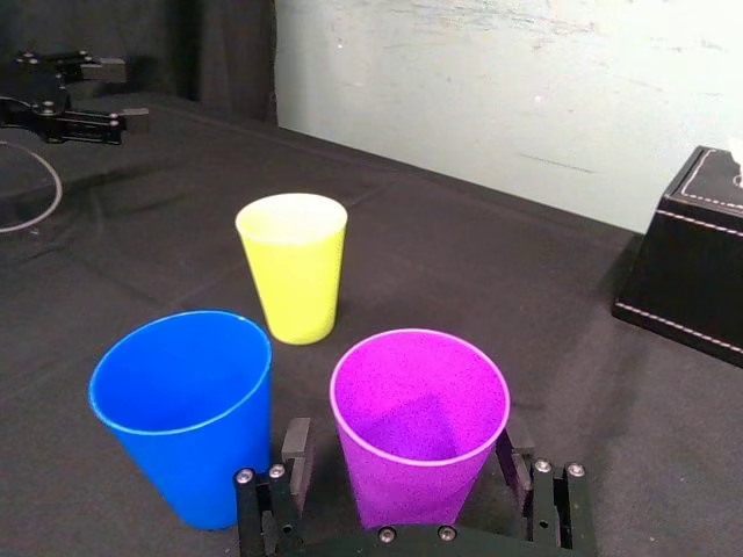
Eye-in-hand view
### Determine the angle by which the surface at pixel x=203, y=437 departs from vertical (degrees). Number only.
6

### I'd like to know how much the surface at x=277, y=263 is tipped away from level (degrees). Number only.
83

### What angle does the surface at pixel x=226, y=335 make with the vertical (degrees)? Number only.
4

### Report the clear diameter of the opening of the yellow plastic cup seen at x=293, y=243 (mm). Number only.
59

